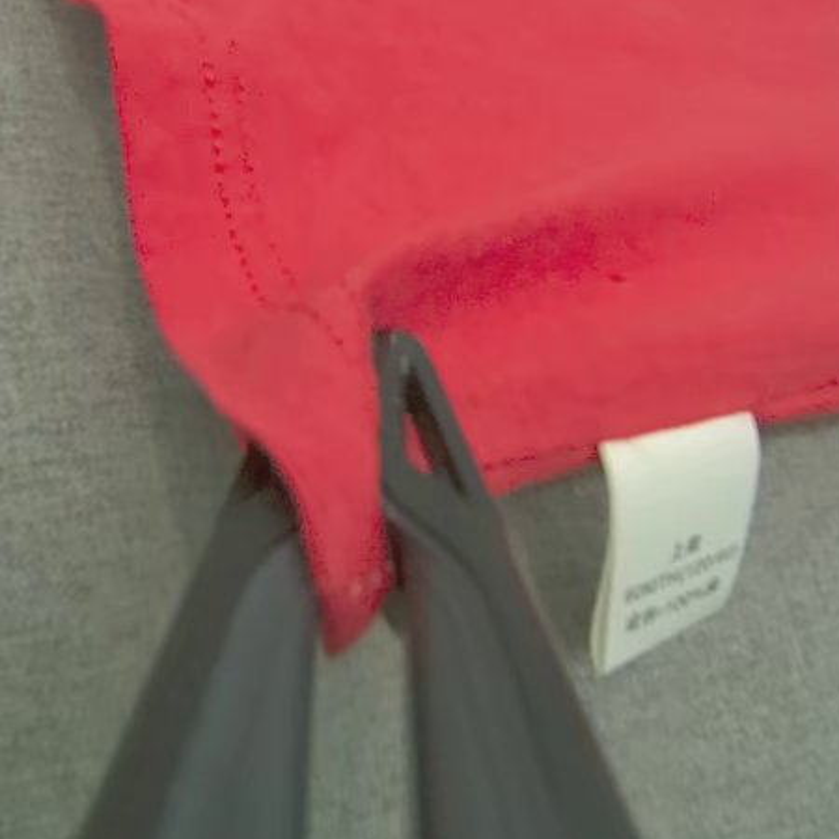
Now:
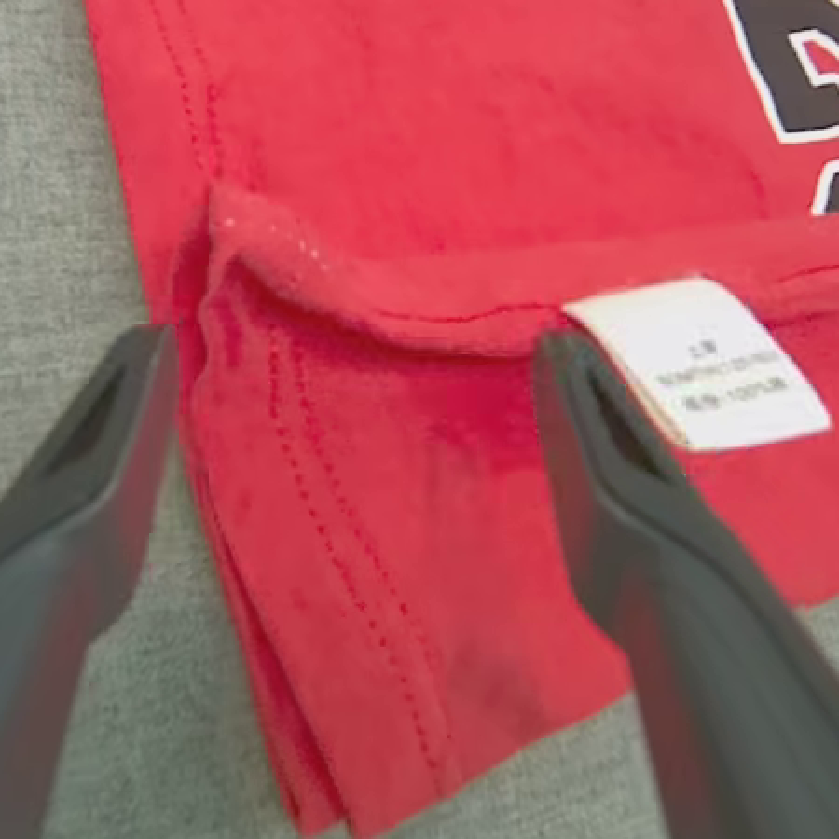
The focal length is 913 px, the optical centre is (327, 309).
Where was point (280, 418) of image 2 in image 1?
[184, 39]
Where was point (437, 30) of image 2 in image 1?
out of view
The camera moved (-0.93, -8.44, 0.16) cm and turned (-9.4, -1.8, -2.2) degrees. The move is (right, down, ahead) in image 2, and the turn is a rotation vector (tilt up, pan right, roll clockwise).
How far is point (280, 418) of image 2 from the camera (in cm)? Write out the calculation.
In image 1: (184, 39)
Lens distortion: small
Without the rotation = (184, 39) rotated by (9.4, 1.8, 2.2) degrees = (219, -137)
Shift in y = -137 - 418 = -555 px
Pixels from centre = -137 - 309 = -446 px
Depth = (focal length * move down - pixels from centre * move ahead) / shift = (913 * (-8.44) - (-446) * 0.16) / (-555) = (-7705.72 - (-71.36)) / (-555) = -7634.36 / (-555) = 13.8 cm
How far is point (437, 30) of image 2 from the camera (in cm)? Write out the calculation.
In image 1: out of view, so can't triangulate
Depth by eye: about 17.2 cm
